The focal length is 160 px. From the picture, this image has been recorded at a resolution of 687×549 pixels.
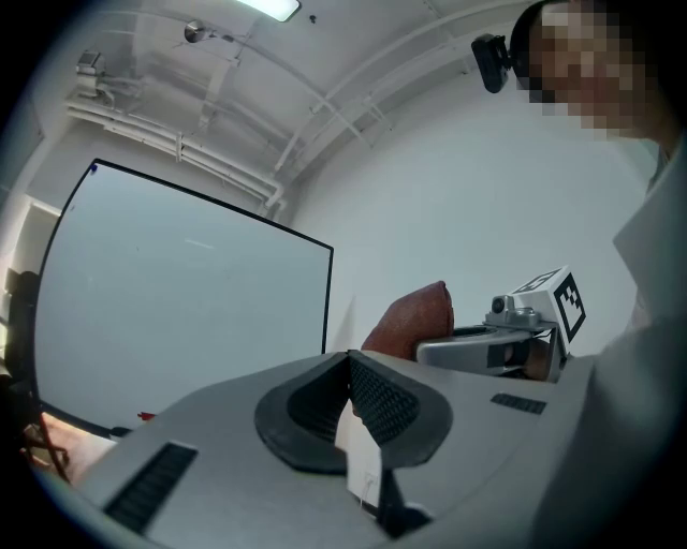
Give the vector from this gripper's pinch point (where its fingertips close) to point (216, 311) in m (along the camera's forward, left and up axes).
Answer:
(0.355, 0.440, -0.081)

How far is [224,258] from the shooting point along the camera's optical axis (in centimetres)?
51.3

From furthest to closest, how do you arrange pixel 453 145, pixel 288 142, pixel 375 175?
1. pixel 288 142
2. pixel 375 175
3. pixel 453 145

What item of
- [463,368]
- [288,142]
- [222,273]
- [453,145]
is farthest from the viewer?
[288,142]

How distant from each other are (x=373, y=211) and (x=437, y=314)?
113.3 centimetres

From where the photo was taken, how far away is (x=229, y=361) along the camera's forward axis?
0.459 meters

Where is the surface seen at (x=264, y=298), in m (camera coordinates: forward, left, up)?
(0.589, 0.302, -0.102)

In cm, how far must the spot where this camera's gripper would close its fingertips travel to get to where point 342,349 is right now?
101.3

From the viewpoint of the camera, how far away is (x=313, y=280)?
748 millimetres

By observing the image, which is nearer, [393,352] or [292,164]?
[393,352]

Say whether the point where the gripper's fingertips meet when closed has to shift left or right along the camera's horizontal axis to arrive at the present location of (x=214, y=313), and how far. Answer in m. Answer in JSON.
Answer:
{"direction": "left", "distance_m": 0.445}

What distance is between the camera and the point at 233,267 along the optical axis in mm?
529

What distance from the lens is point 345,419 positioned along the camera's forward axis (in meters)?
0.729

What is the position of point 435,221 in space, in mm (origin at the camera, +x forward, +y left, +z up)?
(782, -497, 275)

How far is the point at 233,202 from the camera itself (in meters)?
1.744

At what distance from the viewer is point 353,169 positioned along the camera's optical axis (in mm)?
1493

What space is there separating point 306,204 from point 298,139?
934 mm

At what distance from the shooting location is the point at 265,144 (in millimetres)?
1864

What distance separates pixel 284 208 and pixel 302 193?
37.8 centimetres

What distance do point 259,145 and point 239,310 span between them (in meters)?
2.574

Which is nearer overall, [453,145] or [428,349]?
[428,349]

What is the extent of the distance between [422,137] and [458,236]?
0.910 meters

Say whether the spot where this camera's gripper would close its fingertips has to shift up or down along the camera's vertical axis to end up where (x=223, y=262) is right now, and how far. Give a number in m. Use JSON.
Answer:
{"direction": "up", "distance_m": 0.090}

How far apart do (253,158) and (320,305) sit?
244.1cm

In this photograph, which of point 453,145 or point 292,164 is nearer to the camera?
point 453,145

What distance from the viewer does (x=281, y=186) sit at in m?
1.751

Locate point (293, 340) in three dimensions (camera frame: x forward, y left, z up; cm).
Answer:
(63.2, 20.5, -28.5)
